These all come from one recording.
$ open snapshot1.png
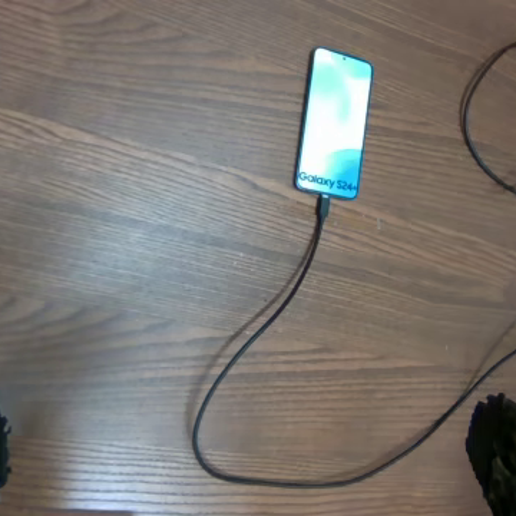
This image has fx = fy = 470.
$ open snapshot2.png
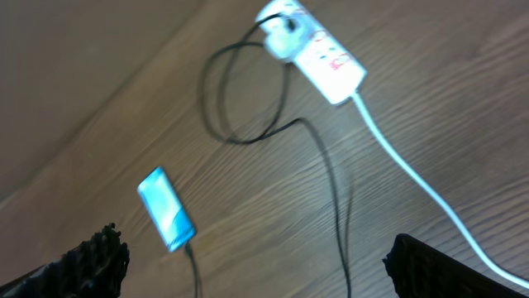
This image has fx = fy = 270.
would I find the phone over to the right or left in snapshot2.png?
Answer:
left
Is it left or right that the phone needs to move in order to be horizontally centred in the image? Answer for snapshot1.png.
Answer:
left
